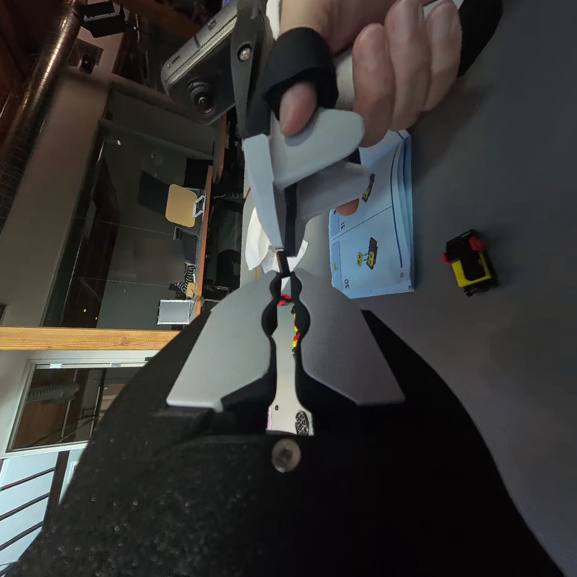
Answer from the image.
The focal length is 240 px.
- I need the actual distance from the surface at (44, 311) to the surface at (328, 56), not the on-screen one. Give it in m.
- 4.35 meters
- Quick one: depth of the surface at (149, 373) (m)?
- 0.07 meters
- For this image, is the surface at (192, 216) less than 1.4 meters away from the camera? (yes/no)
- no
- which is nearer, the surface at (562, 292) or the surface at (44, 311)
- the surface at (562, 292)
